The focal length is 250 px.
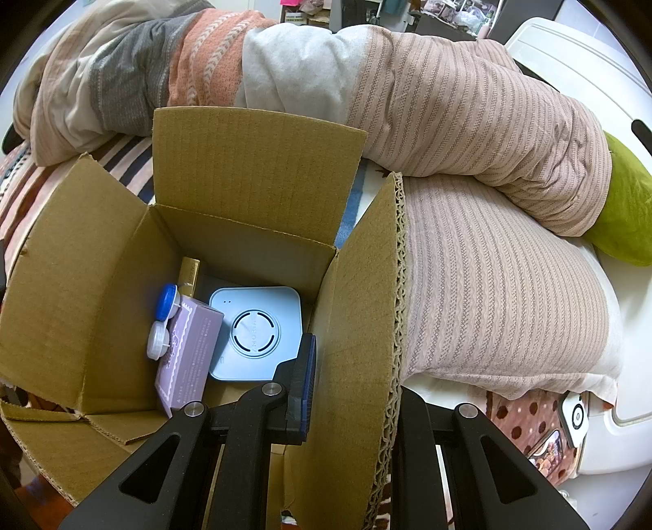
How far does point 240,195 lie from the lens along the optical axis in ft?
0.453

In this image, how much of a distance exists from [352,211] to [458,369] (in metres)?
0.218

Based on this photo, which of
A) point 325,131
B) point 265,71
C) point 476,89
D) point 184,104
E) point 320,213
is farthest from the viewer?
point 184,104

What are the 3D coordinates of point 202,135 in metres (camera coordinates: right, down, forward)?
(-0.070, -0.081, 0.114)

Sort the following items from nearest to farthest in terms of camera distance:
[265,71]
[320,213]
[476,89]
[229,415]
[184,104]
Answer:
[229,415], [320,213], [476,89], [265,71], [184,104]

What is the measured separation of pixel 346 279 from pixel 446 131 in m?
0.218

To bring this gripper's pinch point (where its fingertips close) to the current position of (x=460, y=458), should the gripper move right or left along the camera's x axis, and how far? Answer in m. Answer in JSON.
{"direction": "right", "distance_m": 0.038}

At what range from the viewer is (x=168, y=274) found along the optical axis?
7.33 inches

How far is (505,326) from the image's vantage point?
0.167 m

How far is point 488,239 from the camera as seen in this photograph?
0.210 meters

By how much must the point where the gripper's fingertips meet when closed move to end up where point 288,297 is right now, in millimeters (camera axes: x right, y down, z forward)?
(-32, -19, 85)

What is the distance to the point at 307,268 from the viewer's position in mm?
181

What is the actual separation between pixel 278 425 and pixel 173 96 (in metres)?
0.413

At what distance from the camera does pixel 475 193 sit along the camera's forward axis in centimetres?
26.9

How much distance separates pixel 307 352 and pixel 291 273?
0.318 feet

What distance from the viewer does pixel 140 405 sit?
149 mm

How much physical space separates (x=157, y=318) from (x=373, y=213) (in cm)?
18.0

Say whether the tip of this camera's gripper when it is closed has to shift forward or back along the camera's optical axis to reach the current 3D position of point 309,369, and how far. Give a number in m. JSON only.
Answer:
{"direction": "back", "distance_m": 0.035}

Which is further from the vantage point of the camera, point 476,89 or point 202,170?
point 476,89

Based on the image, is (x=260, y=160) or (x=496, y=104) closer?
(x=260, y=160)

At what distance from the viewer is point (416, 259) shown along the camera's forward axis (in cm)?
24.5

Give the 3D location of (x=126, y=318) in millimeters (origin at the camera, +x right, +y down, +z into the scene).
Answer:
(-142, 29, 137)

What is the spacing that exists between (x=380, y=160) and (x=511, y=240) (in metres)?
0.187

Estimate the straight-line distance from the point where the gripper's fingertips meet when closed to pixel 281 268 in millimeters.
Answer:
82

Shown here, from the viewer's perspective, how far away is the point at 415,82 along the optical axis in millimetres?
184

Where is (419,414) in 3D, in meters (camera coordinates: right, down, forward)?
(0.029, 0.042, 0.065)

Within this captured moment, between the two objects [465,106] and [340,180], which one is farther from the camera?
[465,106]
